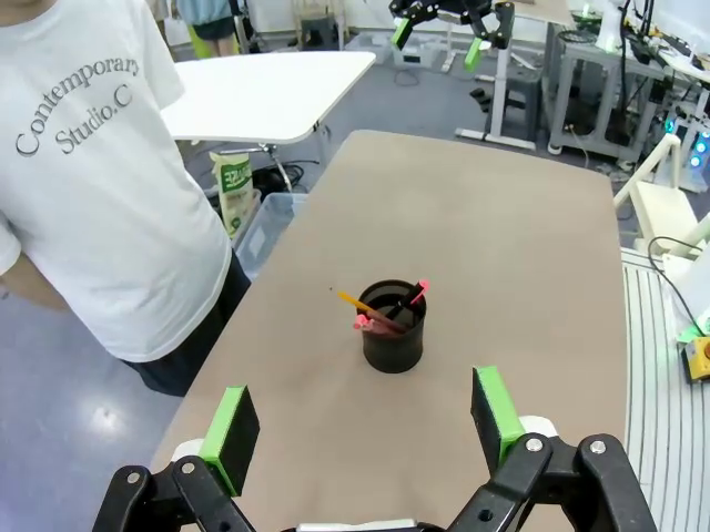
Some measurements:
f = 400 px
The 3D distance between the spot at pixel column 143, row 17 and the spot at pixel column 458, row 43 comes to 381 cm.
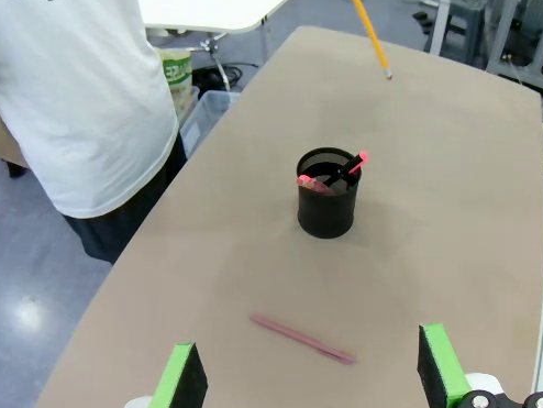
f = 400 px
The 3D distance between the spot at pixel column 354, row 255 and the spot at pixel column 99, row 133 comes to 45 cm.
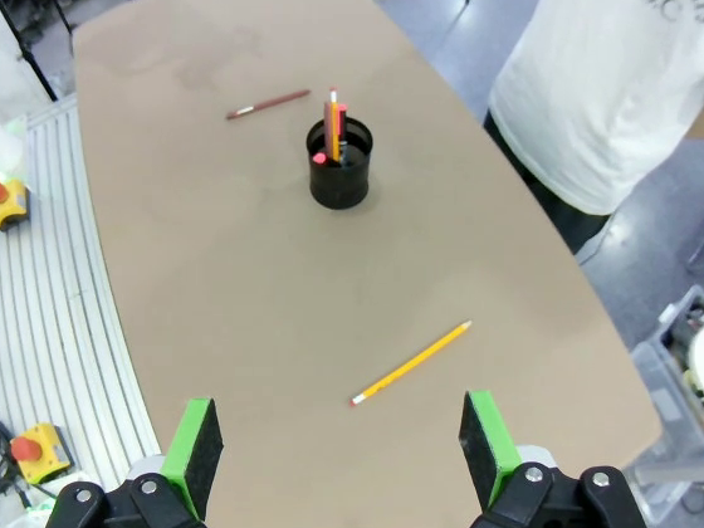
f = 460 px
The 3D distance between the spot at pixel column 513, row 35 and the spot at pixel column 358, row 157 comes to 212 cm.
